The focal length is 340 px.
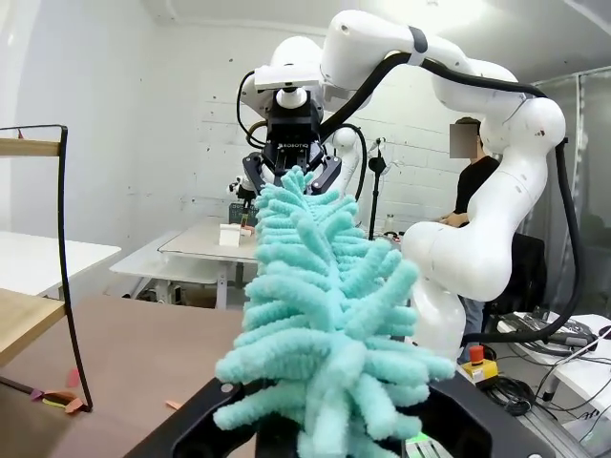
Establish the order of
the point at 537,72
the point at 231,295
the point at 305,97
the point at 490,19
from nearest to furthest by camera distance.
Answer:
the point at 305,97 < the point at 231,295 < the point at 490,19 < the point at 537,72

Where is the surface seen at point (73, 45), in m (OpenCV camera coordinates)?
(-1.471, -1.233, 1.492)

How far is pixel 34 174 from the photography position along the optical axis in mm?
1420

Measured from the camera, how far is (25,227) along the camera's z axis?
4.537ft

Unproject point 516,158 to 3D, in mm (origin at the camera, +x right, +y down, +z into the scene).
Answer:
(379, -161, 552)

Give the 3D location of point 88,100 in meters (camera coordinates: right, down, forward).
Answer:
(-1.538, -0.991, 1.863)

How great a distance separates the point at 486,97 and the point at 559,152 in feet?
0.602

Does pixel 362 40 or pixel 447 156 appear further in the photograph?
pixel 447 156

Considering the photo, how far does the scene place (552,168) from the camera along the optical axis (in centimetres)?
281.4

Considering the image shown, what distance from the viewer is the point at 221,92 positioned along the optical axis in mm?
2927

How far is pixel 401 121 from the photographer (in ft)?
10.558

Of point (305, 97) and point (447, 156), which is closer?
point (305, 97)

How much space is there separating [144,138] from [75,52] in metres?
1.357

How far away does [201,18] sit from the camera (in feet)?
8.992

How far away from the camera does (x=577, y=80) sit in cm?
237.3

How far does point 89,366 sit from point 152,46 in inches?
130.84

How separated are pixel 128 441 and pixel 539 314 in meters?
1.153

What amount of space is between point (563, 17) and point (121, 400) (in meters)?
3.362

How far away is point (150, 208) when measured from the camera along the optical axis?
3016 mm

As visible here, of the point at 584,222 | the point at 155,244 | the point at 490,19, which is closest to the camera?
the point at 155,244

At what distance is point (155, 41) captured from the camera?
106.15 inches

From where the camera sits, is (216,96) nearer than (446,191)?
Yes

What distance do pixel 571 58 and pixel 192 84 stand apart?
12.071 ft
